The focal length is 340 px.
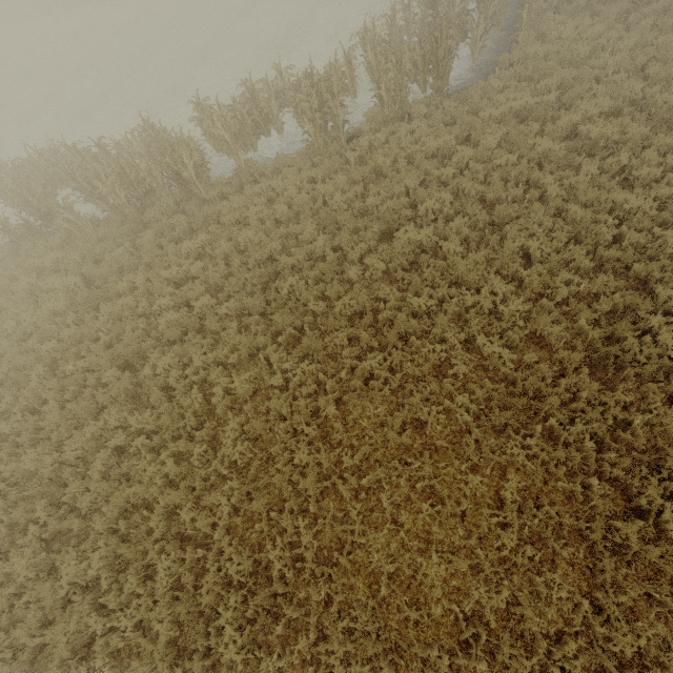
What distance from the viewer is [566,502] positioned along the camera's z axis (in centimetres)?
570

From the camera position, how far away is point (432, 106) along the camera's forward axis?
37.4ft

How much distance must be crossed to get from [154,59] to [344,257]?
74.9 ft

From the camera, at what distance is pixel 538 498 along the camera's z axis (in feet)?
19.0

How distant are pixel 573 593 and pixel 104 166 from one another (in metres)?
17.7

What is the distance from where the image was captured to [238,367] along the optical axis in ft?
27.5

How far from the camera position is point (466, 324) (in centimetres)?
762

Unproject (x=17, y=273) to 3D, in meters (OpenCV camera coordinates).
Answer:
(-11.23, -2.20, 11.84)

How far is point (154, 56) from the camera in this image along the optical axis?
2164 cm

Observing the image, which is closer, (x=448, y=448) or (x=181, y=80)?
(x=448, y=448)

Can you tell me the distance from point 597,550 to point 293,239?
31.3ft

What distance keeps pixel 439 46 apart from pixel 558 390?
11.5m

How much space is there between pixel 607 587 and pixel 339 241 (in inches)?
333

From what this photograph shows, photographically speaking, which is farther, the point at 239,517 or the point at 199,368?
the point at 199,368

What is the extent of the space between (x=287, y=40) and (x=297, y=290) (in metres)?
17.6

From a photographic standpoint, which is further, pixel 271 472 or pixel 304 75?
pixel 304 75

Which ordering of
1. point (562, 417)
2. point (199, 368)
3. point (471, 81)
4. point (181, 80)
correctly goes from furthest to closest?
point (181, 80), point (471, 81), point (199, 368), point (562, 417)

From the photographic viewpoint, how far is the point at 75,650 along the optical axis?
20.1 ft

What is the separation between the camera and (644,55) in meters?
10.1

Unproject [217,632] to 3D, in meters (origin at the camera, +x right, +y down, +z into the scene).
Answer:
(-2.04, 5.05, 5.75)

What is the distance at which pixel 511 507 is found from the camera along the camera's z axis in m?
5.71

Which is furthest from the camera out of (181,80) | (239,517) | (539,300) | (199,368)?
(181,80)

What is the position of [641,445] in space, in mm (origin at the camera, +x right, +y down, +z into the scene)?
(5184, 1847, 5711)
